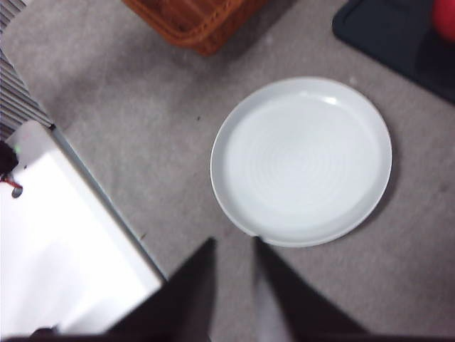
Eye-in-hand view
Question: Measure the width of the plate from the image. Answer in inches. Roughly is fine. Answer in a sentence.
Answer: In reality, the plate is 7 inches wide.

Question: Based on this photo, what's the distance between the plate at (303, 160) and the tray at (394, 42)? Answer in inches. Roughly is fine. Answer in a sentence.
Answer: Measured in 3D, the distance from the plate to the tray is 7 inches.

